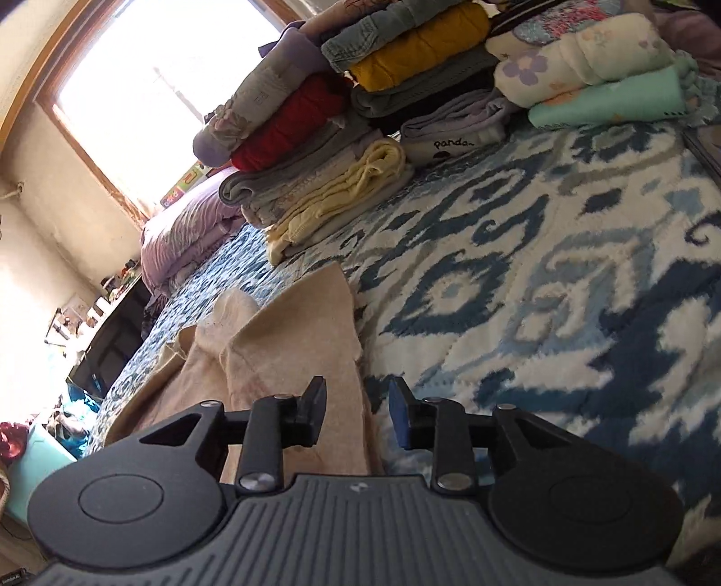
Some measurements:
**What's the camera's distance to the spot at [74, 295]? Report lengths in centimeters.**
Roughly 176.4 cm.

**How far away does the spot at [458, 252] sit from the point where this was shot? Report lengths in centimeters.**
The spot at [458, 252] sits about 24.1 cm away.

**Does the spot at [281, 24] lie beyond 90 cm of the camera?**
yes

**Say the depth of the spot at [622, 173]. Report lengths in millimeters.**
It's about 171 mm away.

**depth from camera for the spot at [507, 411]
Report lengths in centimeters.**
I'd estimate 8.4 cm.

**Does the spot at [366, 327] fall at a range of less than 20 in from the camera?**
yes

